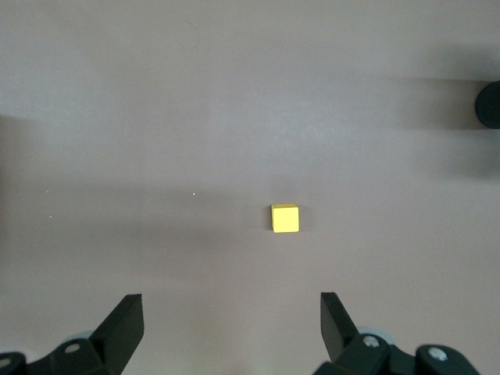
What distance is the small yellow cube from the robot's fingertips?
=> Approx. 441 millimeters.
